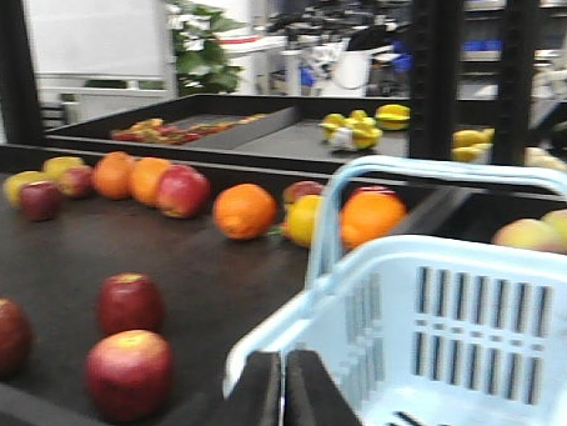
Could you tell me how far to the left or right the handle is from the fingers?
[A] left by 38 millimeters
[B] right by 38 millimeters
B
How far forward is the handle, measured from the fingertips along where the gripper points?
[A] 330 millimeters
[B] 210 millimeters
A
